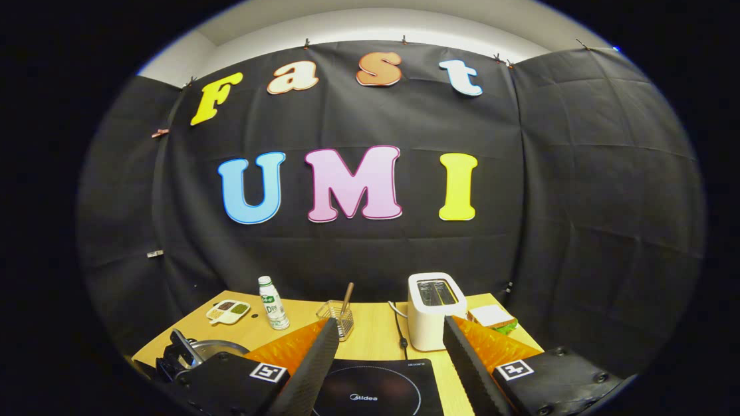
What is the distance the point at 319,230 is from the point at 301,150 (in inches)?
15.36

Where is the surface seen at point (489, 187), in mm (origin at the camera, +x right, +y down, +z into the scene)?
(514, -111, 822)

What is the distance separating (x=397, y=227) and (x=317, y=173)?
40.9cm

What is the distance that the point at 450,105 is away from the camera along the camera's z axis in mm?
831

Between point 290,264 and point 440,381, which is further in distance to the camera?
point 290,264

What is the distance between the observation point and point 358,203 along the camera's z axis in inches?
33.23

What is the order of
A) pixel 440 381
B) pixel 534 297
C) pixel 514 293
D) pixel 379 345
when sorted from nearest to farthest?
pixel 440 381 < pixel 379 345 < pixel 534 297 < pixel 514 293

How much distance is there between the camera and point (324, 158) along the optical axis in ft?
2.742

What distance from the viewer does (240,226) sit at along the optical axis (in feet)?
2.708

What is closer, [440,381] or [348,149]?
[440,381]

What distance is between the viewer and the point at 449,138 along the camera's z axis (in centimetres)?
82.8

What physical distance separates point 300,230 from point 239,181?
0.383 m

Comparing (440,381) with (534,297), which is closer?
(440,381)

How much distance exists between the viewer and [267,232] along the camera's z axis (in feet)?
2.757

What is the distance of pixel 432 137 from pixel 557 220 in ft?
2.235

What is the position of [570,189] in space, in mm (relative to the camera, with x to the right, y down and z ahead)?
(810, -118, 574)

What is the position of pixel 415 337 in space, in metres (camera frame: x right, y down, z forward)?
(0.102, 0.352, 0.413)

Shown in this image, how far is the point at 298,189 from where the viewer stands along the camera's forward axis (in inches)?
33.23

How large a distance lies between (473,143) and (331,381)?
1.049 meters

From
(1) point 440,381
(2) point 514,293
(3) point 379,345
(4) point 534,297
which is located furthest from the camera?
(2) point 514,293

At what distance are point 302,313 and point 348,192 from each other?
0.555 meters

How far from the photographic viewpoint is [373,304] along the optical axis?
2.313ft

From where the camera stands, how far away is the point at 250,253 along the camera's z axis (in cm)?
83.4
